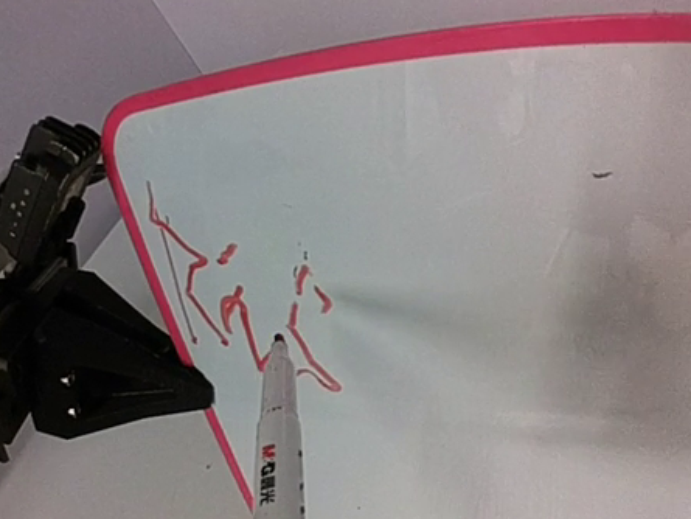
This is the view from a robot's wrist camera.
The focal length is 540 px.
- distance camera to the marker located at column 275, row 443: 11 cm
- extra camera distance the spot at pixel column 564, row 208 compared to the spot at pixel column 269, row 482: 3 cm
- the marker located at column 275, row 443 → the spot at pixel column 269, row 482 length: 1 cm
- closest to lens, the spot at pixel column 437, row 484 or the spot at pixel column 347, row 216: the spot at pixel column 347, row 216
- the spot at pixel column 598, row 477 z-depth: 16 cm
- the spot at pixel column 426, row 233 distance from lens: 15 cm
